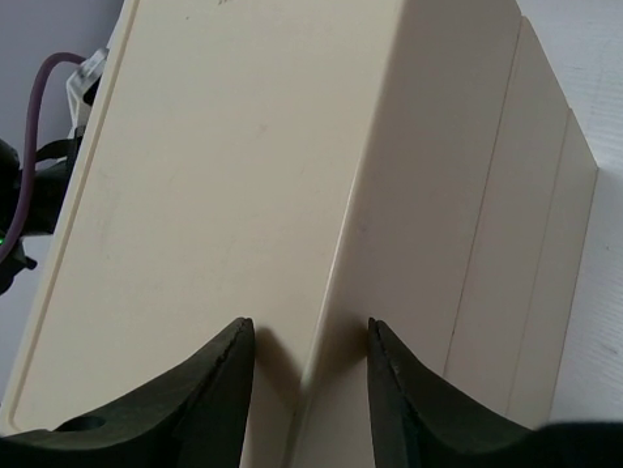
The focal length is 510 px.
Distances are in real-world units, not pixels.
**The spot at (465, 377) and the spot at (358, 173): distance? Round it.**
Approximately 4 in.

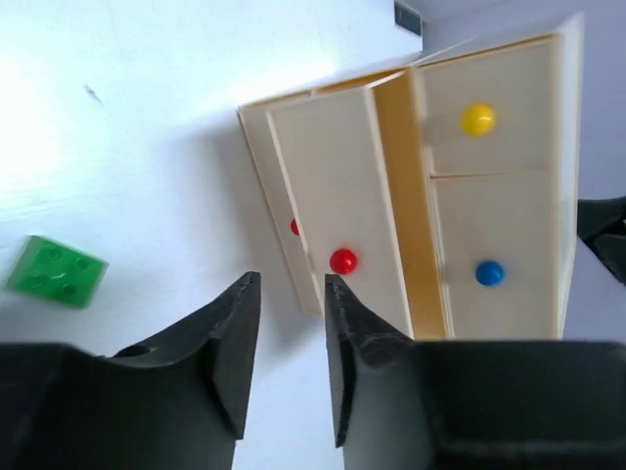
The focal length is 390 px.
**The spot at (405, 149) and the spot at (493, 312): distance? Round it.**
Approximately 6 in.

